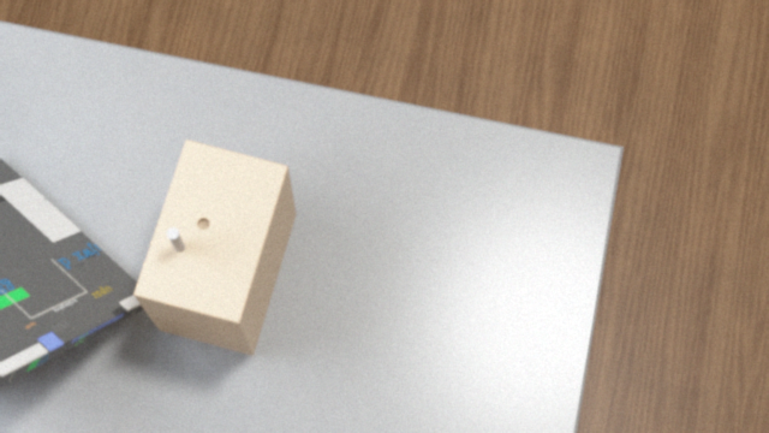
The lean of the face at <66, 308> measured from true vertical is 42°.
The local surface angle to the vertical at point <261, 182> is 90°.
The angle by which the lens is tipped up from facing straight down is 17°.
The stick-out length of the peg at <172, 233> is 2.3 cm.
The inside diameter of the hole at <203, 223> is 0.6 cm.
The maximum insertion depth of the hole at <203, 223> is 0.5 cm.
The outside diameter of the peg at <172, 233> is 0.5 cm.
